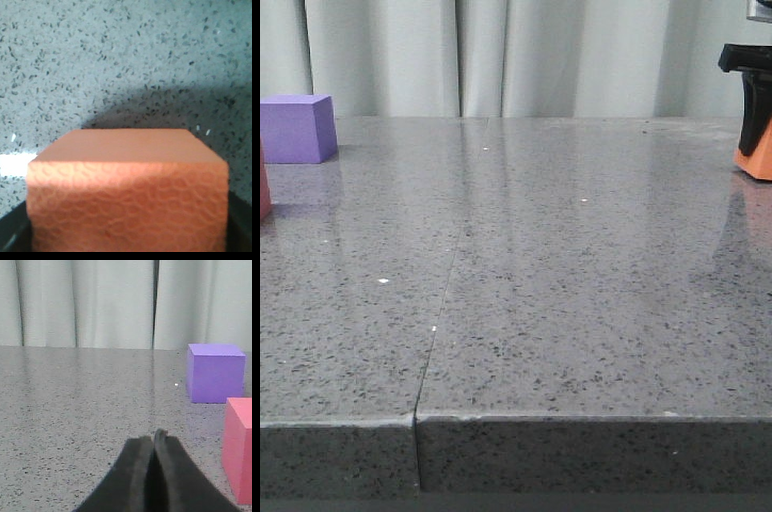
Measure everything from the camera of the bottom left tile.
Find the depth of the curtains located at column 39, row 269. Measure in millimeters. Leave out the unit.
683
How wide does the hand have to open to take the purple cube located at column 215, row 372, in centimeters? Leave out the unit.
6.7
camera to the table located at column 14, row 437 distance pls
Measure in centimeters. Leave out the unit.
37.9
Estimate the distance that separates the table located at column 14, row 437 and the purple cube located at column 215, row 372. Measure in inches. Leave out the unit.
9.1
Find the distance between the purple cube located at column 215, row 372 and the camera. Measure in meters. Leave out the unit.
0.465
